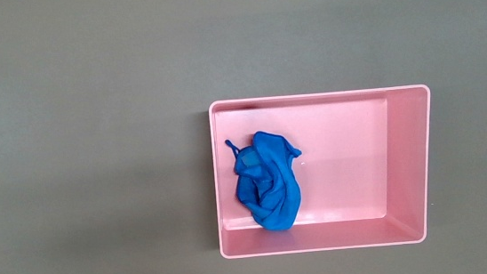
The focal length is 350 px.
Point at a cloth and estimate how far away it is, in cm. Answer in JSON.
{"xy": [269, 181], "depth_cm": 58.3}
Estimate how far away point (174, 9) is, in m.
0.57
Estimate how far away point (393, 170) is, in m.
0.59
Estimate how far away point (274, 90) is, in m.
0.59
